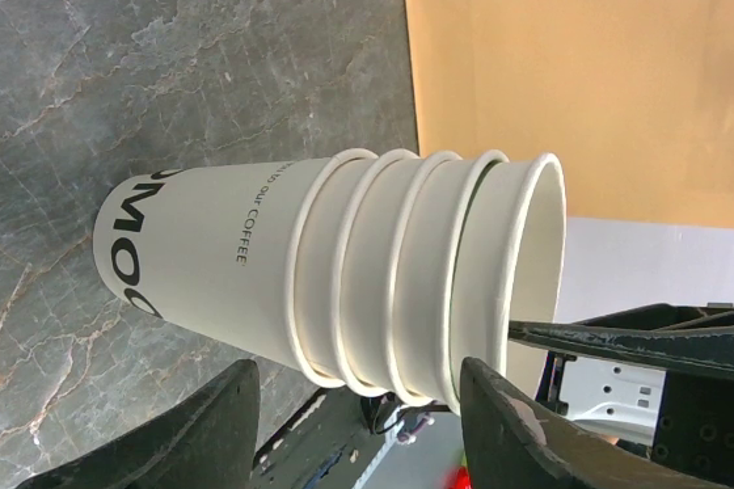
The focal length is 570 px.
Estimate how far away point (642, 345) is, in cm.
15.1
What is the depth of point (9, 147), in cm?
20.1
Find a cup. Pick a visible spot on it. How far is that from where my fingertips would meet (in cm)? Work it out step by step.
Where the fingertips would meet: at (356, 368), depth ≈ 14.9 cm
Cup: at (368, 282), depth ≈ 16.6 cm
Forward = object depth - fingertip depth = 16.6 - 14.9 = 1.7 cm
Right of the fingertips ≈ 0.3 cm
Down from the fingertips ≈ -2.3 cm
Total distance = sqrt(forward^2 + right^2 + down^2) = sqrt(1.7^2 + 0.3^2 + (-2.3)^2) = 2.9 cm
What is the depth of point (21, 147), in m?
0.205
